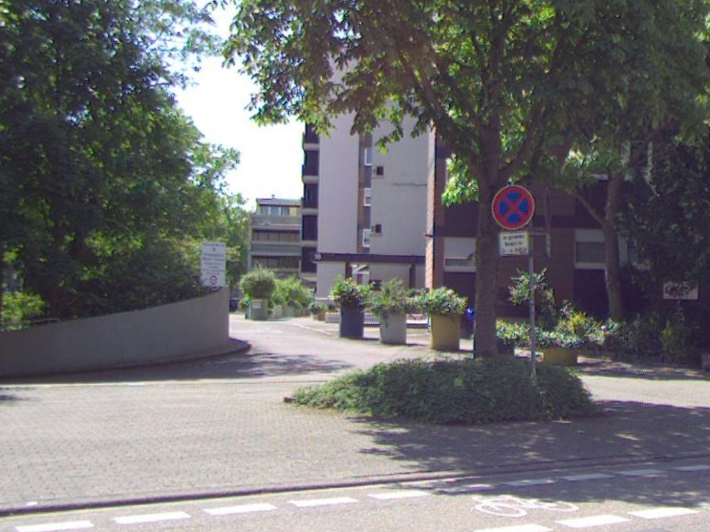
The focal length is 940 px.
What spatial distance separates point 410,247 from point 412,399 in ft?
101

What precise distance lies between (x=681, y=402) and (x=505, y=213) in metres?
4.04

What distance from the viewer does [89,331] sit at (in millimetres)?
23341

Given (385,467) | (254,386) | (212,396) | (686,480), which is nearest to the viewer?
(686,480)

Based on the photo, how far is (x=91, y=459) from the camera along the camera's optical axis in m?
8.93

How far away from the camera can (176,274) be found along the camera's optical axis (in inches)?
993

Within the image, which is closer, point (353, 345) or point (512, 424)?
point (512, 424)

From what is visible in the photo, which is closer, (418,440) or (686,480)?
(686,480)

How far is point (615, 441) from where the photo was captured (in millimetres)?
10350

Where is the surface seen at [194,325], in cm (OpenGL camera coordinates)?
(-418, -152, -2537)

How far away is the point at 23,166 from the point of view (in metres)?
22.0

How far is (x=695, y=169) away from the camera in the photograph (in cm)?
2236

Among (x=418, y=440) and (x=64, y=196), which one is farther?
(x=64, y=196)

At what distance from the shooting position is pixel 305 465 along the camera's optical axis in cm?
888

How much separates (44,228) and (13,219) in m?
3.15

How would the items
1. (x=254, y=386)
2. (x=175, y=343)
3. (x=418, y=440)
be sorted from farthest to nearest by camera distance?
1. (x=175, y=343)
2. (x=254, y=386)
3. (x=418, y=440)

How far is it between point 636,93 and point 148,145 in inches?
625

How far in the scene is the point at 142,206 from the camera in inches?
1048

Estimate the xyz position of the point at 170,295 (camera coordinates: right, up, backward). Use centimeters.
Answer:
(-465, -75, -2466)

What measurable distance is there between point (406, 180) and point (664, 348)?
24717mm

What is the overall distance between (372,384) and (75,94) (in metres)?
13.8

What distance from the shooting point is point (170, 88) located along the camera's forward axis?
87.2ft

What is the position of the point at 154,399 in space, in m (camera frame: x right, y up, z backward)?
(-2.78, -1.81, -13.49)
